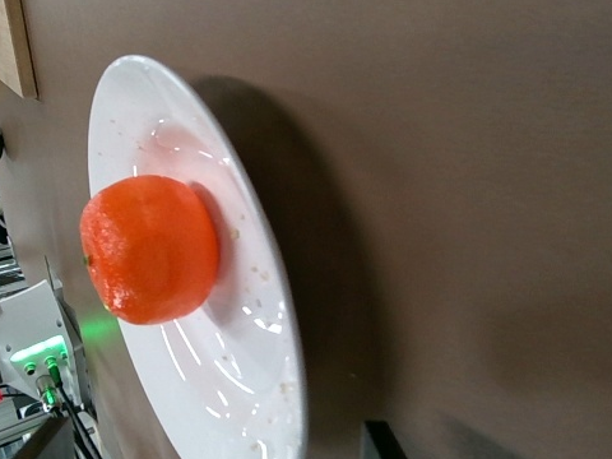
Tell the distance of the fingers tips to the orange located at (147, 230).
3.7 inches

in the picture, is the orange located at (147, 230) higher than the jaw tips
yes

